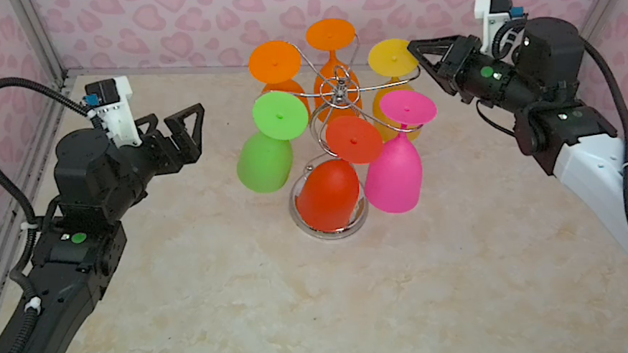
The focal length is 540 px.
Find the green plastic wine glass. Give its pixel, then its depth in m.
(279, 118), 0.712 m
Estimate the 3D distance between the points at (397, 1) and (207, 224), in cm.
60.3
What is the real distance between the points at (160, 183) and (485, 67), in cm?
63.5
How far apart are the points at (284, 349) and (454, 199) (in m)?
0.420
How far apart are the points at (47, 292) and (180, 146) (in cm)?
23.7
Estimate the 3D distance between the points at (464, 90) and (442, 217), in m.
0.350
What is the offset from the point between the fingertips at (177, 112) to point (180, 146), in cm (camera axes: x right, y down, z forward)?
2.1, 4.4, -8.3
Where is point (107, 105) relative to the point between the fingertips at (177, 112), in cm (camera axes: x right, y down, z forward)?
-6.2, -0.7, -11.8
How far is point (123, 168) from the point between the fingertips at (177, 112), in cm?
14.5
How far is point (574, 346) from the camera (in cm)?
85.0
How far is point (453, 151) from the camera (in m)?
1.093
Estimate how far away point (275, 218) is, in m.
0.994
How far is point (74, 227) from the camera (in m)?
0.610
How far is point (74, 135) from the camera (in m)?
0.597
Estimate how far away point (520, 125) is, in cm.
62.8
